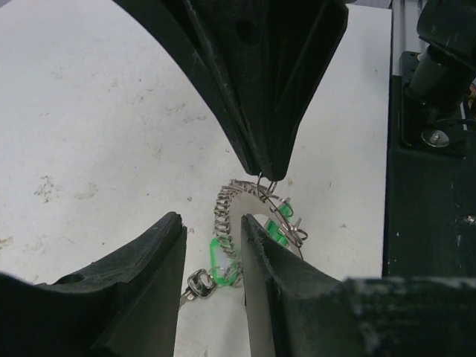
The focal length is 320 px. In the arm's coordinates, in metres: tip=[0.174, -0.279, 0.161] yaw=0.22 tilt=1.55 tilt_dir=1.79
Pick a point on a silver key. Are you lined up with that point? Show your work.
Silver key: at (202, 285)
Spot straight below the gripper: (218, 314)
Error right in the picture ≈ -0.014 m
Error up in the picture ≈ 0.024 m
Picture right, in the arm's axes = (cos(yaw), sin(yaw)) = (cos(0.22), sin(0.22)) = (0.976, 0.218)
Picture up, in the arm's axes = (-sin(yaw), cos(yaw)) = (-0.218, 0.976)
Move = error right * picture right + error up * picture up = -0.014 * (0.976, 0.218) + 0.024 * (-0.218, 0.976) = (-0.019, 0.020) m
New position = tip + move = (0.174, -0.279) + (-0.019, 0.020) = (0.155, -0.259) m
Length of the move = sqrt((-0.019)^2 + 0.020^2) = 0.028 m
Lined up (within 0.02 m)? 0.028 >= 0.02, so no
